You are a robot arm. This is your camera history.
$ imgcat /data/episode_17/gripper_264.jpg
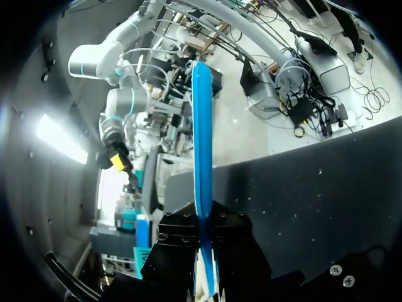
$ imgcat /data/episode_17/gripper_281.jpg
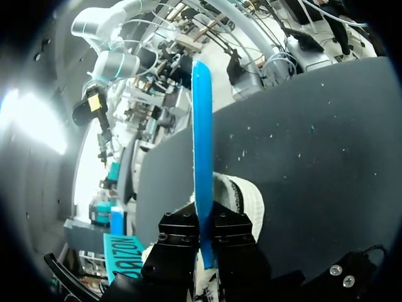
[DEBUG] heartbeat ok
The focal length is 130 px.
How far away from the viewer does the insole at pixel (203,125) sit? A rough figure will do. About 72 mm from the camera.
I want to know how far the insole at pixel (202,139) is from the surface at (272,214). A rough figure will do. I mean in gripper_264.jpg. That's roughly 165 mm.
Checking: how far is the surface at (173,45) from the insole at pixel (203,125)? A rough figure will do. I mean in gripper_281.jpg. I get 4586 mm.
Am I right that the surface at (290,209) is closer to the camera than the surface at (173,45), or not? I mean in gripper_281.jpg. Yes
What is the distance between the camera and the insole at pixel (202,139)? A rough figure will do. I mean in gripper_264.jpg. Close to 75 mm.
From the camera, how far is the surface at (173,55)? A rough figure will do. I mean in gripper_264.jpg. About 2348 mm from the camera.
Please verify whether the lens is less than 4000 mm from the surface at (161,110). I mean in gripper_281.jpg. Yes
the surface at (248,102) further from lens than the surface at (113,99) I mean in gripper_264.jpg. Yes
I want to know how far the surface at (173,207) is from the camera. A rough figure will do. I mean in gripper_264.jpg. Approximately 519 mm.
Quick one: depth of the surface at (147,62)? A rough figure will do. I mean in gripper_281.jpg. It's 1568 mm away.
